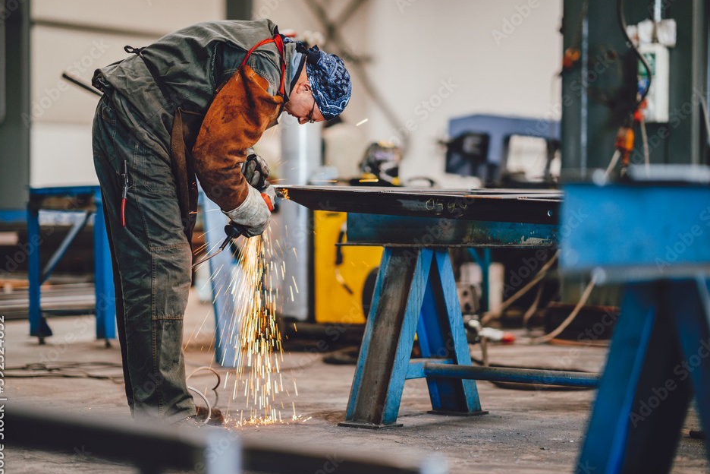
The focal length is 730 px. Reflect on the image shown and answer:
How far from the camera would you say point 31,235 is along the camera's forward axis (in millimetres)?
4666

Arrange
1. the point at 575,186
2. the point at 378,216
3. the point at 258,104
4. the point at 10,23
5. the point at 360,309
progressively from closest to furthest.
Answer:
the point at 575,186, the point at 258,104, the point at 378,216, the point at 360,309, the point at 10,23

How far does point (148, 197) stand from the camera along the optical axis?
2.10m

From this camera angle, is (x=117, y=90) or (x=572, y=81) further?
(x=572, y=81)

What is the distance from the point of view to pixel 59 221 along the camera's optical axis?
790 centimetres

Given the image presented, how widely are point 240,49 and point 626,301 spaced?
1.31 m

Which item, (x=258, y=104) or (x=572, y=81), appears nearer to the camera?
(x=258, y=104)

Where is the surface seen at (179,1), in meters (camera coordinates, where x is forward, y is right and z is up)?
(11.74, -2.79, 3.75)

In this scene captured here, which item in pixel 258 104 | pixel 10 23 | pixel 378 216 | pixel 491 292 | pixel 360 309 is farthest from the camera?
pixel 10 23

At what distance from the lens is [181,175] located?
2162mm

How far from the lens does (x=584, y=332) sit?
5079mm

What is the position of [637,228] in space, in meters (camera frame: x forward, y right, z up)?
(1.15, 0.45, 0.01)

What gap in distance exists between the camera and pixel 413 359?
2655mm

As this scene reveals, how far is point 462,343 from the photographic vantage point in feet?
9.05

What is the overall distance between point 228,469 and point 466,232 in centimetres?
190

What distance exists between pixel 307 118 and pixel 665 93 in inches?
127

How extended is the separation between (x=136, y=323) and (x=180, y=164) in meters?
0.47

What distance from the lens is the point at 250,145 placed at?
213cm

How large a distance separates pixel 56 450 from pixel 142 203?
1420 millimetres

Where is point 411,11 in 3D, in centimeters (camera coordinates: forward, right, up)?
(1197, 92, 367)

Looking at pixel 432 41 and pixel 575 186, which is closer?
pixel 575 186

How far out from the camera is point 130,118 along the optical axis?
210cm

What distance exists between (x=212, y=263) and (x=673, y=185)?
303cm
